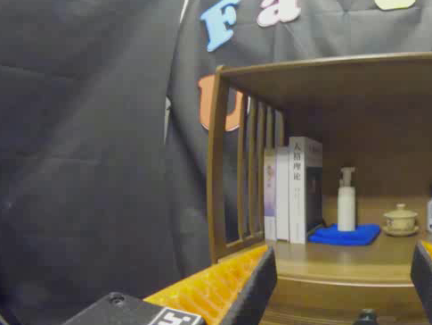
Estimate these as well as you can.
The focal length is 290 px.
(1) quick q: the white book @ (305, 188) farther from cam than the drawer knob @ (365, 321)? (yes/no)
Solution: Yes.
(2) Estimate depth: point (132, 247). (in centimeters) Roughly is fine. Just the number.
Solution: 113
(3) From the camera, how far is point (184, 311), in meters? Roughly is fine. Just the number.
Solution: 0.10
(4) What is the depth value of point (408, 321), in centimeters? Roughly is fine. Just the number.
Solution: 30
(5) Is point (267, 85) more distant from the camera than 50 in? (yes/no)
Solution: No.
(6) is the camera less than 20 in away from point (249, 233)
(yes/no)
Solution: No.
